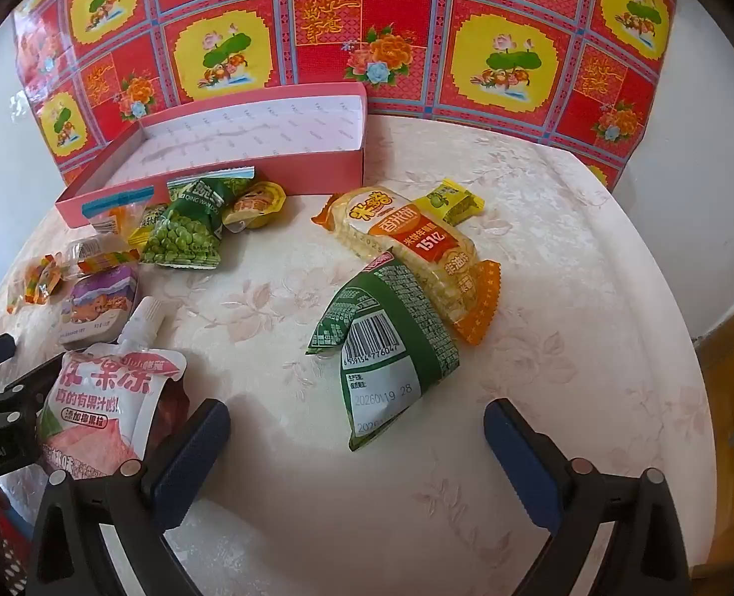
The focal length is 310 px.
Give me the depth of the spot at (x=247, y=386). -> roughly 11.5 cm
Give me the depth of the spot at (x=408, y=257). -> roughly 13.3 cm
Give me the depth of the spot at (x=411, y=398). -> roughly 9.8 cm
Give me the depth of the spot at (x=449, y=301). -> roughly 12.6 cm
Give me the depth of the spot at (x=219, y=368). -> roughly 11.9 cm
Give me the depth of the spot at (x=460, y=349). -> roughly 12.8 cm
